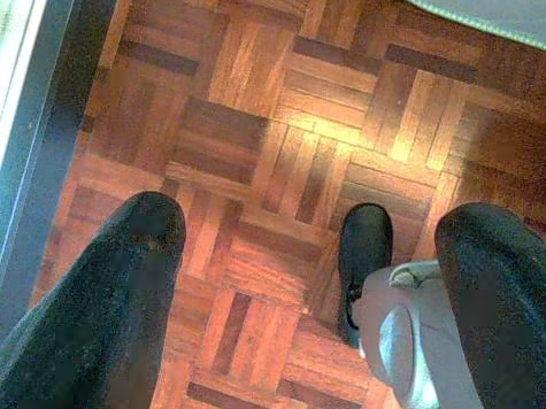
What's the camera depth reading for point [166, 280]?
Roughly 8.4 cm.
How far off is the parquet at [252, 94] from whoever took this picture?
Roughly 64.5 cm.
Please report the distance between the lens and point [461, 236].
Roughly 9.4 cm.
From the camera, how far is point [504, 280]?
Roughly 7.3 cm.
